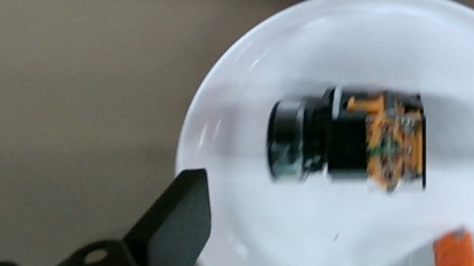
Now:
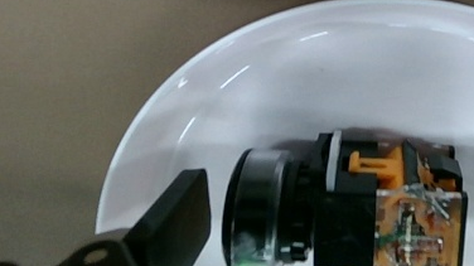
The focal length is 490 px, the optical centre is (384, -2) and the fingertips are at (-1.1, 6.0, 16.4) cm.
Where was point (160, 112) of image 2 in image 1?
[218, 79]
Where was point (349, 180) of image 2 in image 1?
[348, 115]
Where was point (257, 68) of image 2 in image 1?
[281, 46]
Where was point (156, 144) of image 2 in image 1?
[215, 103]
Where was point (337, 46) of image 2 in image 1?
[335, 27]
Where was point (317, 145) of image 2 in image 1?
[325, 94]
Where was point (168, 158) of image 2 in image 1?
[224, 112]
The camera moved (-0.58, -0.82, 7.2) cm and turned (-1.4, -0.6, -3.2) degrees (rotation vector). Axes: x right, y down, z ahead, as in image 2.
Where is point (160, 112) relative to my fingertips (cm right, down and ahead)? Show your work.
Match in image 1: (218, 79)
Lens distortion: small
With the camera's turn undone = (218, 79) rotated by (1.4, 0.6, 3.2) degrees = (220, 57)
Shift in x = 220 - 160 = 60 px
Pixels from centre = 220 - 384 = -164 px
Depth = (focal length × move right - pixels from centre × move ahead) / shift = (490 × (-0.58) - (-164) × 7.2) / 60 = (-284.2 - (-1180.8)) / 60 = 896.6 / 60 = 14.9 cm
Right of the camera = (x - centre x) × depth / focal length = (160 - 384) × 14.9 / 490 = -6.8 cm
Down from the camera = (y - centre y) × depth / focal length = (112 - (-2)) × 14.9 / 490 = 3.5 cm
From the fingertips = (right, down, depth) - fingertips = (-6.8, 3.5, 14.9) - (-1.1, 6.0, 16.4) = (-5.7, -2.5, -1.5) cm
Is that point where the fingertips would close? no
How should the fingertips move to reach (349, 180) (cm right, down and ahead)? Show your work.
Match in image 1: (348, 115)
Lens distortion: small
With the camera's turn undone = (348, 115) rotated by (1.4, 0.6, 3.2) degrees = (347, 100)
Shift in y = 100 - 180 = -80 px
Pixels from centre = 100 - (-2) = 102 px
Depth = (focal length × move down - pixels from centre × move ahead) / shift = (490 × (-0.82) - 102 × 7.2) / (-80) = (-401.8 - 734.4) / (-80) = -1136.2 / (-80) = 14.2 cm
Right of the camera = (x - centre x) × depth / focal length = (349 - 384) × 14.2 / 490 = -1.0 cm
Down from the camera = (y - centre y) × depth / focal length = (180 - (-2)) × 14.2 / 490 = 5.3 cm
From the fingertips = (right, down, depth) - fingertips = (-1.0, 5.3, 14.2) - (-1.1, 6.0, 16.4) = (0.1, -0.7, -2.2) cm
Is that point where the fingertips would close? yes
